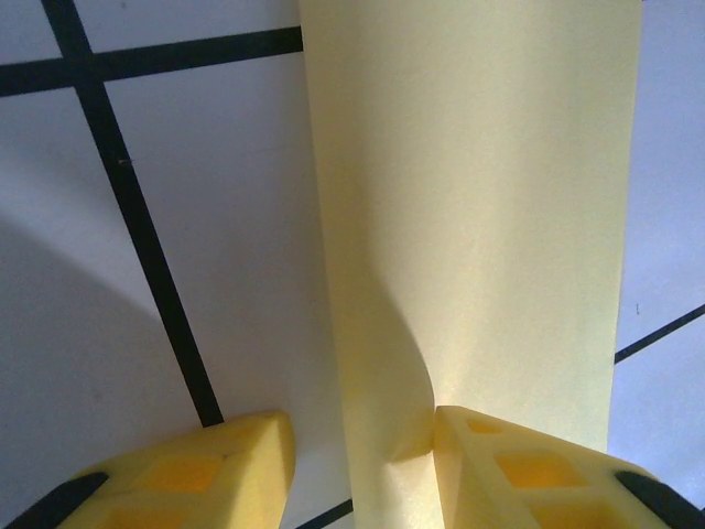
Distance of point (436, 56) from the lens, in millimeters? roughly 86 mm
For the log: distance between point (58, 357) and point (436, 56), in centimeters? roughly 8.7 cm
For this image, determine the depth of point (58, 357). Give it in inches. roughly 2.8 in
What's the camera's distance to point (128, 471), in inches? roughly 2.5 in
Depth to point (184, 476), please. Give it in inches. roughly 2.9 in
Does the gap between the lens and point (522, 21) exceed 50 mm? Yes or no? yes
